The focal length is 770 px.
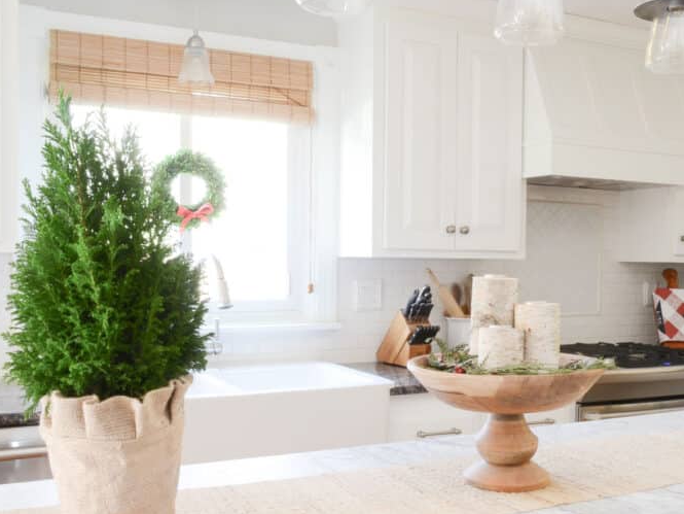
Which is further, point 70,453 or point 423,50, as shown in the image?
point 423,50

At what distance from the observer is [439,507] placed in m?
1.11

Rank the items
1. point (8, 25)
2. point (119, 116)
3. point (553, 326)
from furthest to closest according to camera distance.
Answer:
point (119, 116) → point (8, 25) → point (553, 326)

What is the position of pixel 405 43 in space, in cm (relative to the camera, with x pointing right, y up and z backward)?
(26, 85, -309)

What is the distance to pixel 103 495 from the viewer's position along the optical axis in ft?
3.04

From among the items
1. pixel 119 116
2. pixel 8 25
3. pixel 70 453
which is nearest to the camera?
pixel 70 453

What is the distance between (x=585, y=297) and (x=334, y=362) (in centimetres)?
143

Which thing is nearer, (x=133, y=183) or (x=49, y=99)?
(x=133, y=183)

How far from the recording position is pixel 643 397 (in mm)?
3109

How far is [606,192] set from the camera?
390cm

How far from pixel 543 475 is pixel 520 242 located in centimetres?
217

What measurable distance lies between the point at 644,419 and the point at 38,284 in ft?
4.54

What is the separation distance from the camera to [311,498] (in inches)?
46.0

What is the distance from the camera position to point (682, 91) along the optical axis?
3.60 metres

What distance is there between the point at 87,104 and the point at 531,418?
2.04m

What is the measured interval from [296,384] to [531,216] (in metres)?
1.46

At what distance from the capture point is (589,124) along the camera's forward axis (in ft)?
10.8

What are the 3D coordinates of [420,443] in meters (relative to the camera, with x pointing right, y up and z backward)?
(0.16, -0.37, -1.53)

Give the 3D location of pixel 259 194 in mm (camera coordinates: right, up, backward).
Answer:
(-343, 263, -3291)

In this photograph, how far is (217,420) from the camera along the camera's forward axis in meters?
2.43

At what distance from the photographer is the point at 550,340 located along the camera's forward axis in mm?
1211

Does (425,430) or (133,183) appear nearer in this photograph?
(133,183)

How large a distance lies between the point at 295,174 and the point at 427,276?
29.6 inches
